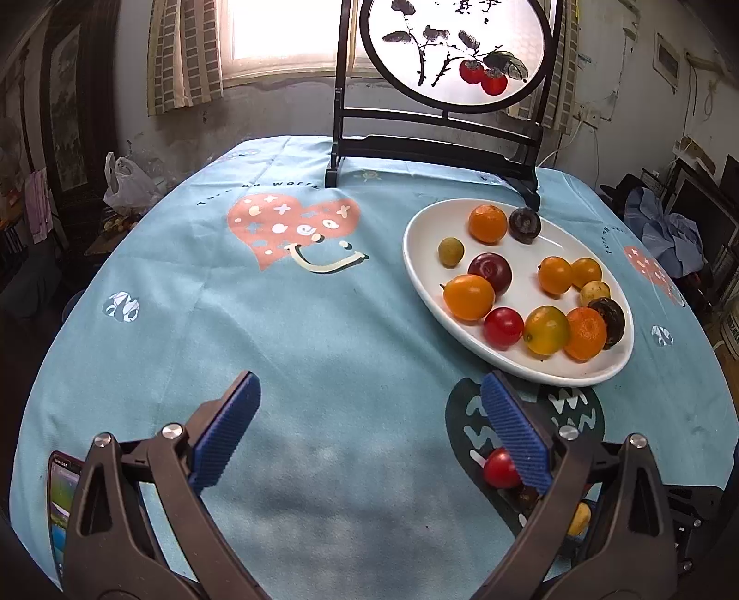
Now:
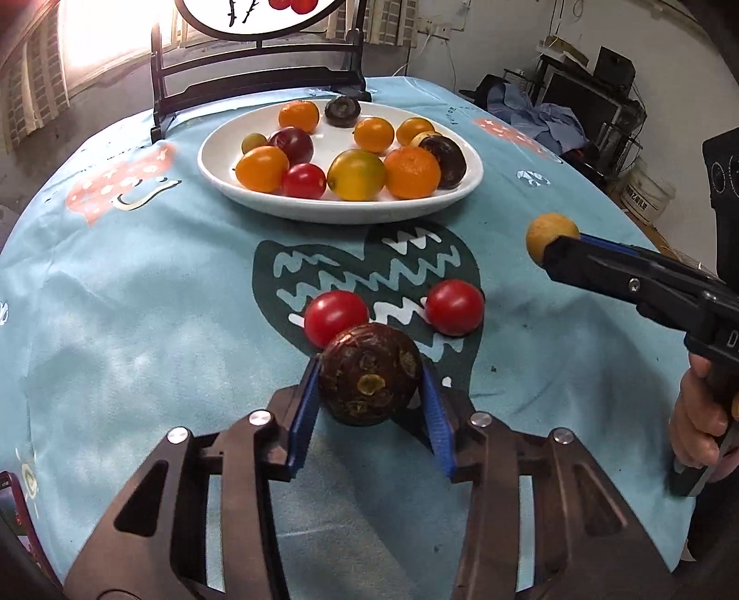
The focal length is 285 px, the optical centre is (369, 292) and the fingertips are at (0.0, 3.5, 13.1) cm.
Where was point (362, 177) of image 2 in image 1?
[553, 338]
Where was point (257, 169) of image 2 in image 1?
[468, 301]
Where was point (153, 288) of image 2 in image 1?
[346, 387]
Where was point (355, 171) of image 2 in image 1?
[549, 332]
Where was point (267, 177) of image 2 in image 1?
[474, 312]
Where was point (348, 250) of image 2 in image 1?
[524, 401]
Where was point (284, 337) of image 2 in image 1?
[464, 469]
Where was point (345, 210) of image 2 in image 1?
[536, 373]
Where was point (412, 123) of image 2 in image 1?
[585, 265]
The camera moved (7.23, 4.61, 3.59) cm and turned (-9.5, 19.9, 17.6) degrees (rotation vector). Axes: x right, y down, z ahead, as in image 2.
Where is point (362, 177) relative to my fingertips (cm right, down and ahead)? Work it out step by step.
Same point in image 1: (553, 338)
Lens distortion: too large to triangulate
Estimated depth ≈ 17.7 cm
Right of the camera ≈ -0.5 cm
Down from the camera ≈ -7.6 cm
From the fingertips = (right, down, depth) − fingertips = (-0.5, -7.6, 17.7) − (0.0, 3.5, 13.1) = (-0.5, -11.1, 4.6) cm
If I closed now, would that point be between the fingertips? no
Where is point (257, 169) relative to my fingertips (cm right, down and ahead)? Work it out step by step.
Same point in image 1: (468, 301)
Lens distortion: too large to triangulate
Estimated depth ≈ 17.2 cm
Right of the camera ≈ -7.7 cm
Down from the camera ≈ -8.5 cm
From the fingertips = (right, down, depth) − fingertips = (-7.7, -8.5, 17.2) − (0.0, 3.5, 13.1) = (-7.7, -12.0, 4.1) cm
If I closed now, would that point be between the fingertips? no
